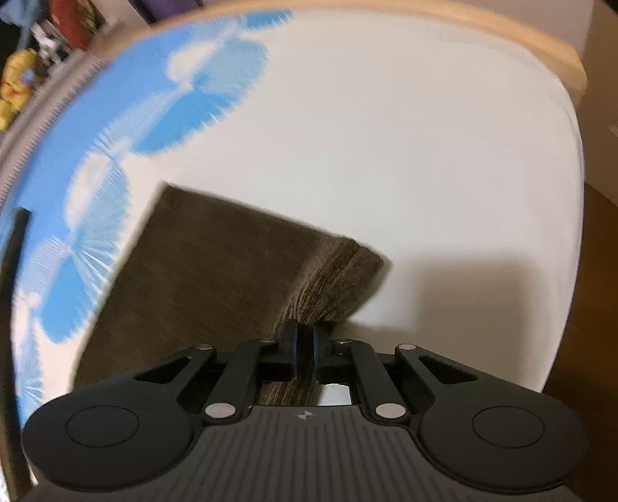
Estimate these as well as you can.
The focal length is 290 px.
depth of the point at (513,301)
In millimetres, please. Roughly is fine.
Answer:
146
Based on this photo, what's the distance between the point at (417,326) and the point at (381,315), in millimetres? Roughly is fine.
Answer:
23
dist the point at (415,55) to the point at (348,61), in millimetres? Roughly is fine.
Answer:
75
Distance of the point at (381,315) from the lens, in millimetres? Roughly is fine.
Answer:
169
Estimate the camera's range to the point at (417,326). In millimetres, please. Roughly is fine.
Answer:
160
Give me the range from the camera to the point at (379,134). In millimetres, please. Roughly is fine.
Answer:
216
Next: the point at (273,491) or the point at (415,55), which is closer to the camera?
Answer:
point at (273,491)
